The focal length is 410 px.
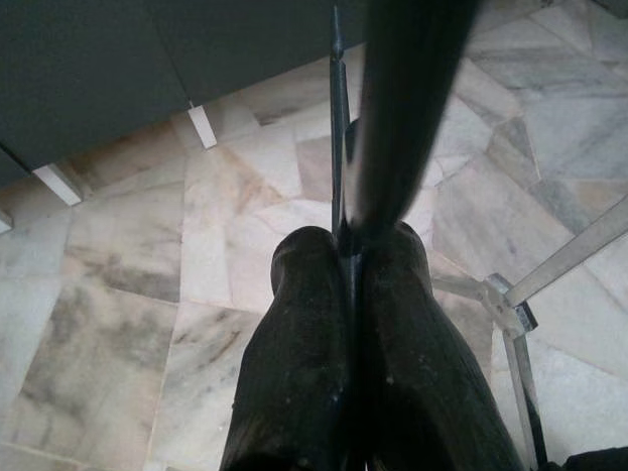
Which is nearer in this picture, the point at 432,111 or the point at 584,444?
the point at 432,111

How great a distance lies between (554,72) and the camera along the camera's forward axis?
1.117 metres

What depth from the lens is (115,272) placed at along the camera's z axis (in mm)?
927

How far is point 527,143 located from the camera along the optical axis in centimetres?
100.1

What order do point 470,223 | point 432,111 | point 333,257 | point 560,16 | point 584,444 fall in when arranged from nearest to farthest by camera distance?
point 432,111 → point 333,257 → point 584,444 → point 470,223 → point 560,16

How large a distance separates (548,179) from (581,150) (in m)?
0.126

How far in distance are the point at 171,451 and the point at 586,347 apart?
31.08 inches

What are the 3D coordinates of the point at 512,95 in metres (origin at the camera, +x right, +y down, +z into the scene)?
(0.541, -0.382, 1.088)

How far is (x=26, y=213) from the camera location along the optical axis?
3.434ft

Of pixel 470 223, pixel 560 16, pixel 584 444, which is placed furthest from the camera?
pixel 560 16

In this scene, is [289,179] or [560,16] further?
[560,16]

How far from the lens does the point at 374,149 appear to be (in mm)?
68

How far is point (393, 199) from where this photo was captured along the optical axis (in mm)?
74

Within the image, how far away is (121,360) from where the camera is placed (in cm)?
81.8

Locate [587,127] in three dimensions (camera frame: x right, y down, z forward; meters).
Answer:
(0.689, -0.272, 1.006)

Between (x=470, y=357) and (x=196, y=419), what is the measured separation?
796 millimetres

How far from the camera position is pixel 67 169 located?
104.0cm

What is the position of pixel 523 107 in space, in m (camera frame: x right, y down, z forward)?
(0.558, -0.341, 1.063)

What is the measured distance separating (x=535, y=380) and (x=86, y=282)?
961mm

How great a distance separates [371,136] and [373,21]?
0.018 m

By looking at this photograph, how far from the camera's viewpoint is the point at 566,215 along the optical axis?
89.1cm

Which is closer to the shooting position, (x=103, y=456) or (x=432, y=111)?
(x=432, y=111)

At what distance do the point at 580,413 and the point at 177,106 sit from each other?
97.2 cm
